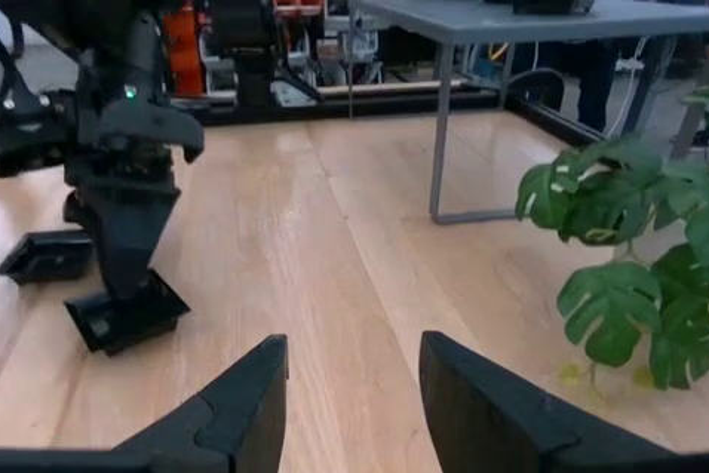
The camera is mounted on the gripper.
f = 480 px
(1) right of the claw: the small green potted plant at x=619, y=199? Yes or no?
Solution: Yes
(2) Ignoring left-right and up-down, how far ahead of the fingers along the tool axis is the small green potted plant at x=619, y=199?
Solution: 164 mm
